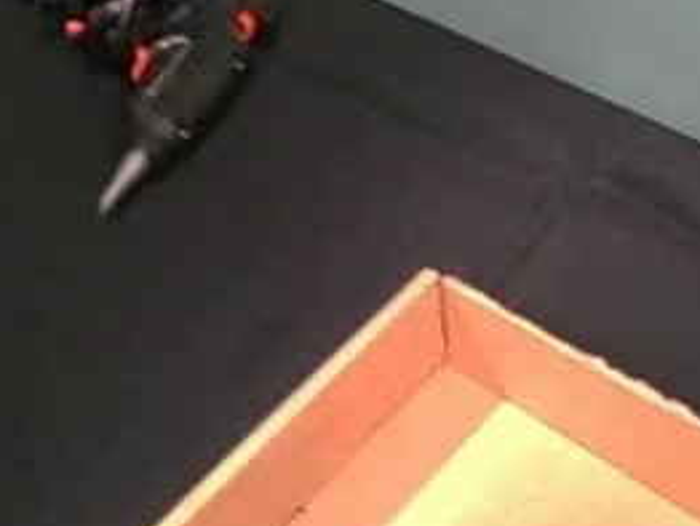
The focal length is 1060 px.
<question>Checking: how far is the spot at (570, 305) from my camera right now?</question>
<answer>0.34 m</answer>
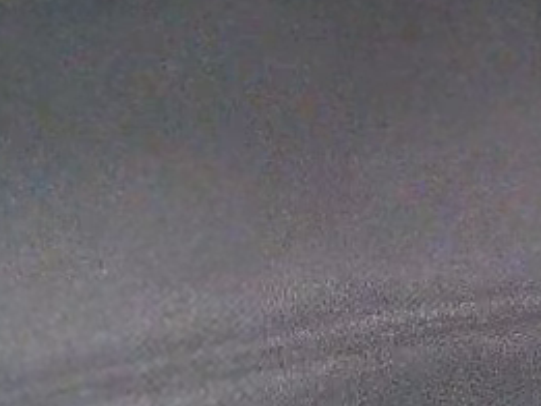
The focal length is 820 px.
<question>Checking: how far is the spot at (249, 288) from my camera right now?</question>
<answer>0.23 m</answer>
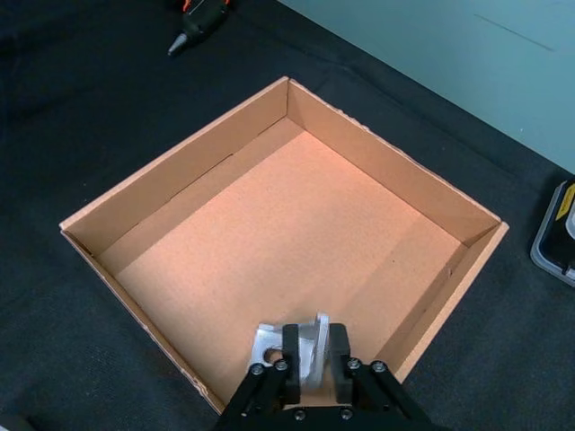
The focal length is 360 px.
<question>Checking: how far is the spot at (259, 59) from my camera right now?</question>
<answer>0.36 m</answer>
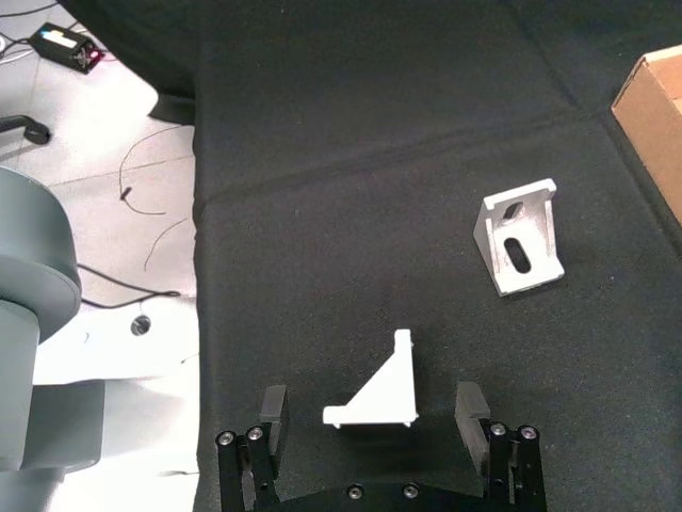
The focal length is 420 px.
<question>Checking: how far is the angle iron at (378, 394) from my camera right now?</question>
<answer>0.18 m</answer>
